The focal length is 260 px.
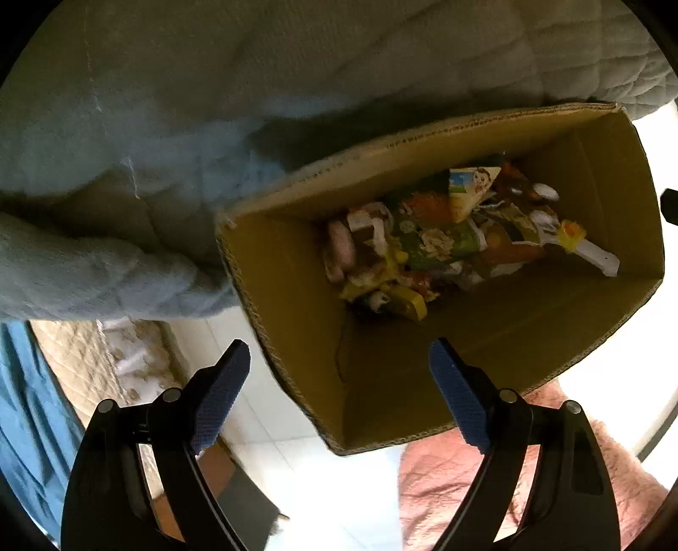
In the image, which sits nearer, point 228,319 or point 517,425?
point 517,425

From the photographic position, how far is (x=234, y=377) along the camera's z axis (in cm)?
9.3

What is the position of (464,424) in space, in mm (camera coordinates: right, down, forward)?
(42, 51, 71)

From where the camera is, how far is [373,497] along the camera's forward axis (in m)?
0.587

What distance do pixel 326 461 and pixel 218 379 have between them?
68.2 centimetres

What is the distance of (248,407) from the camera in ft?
1.865

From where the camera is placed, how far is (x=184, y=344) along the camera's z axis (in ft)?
1.841

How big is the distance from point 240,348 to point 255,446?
68.7 centimetres

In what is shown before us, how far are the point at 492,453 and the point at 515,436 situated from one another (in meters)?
0.010

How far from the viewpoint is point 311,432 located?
0.563m

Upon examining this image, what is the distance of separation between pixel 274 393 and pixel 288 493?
1.370ft

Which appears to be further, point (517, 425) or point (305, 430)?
point (305, 430)

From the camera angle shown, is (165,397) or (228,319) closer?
(165,397)

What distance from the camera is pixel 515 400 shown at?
6.3 centimetres

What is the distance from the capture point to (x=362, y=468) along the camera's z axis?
57.3 centimetres

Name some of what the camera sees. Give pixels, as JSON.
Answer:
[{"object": "open brown corrugated cardboard box", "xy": [296, 297]}, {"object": "pale tiled floor", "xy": [360, 509]}]

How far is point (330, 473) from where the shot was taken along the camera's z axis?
0.581 m

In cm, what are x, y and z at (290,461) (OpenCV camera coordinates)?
(-13.9, 51.8, 58.3)
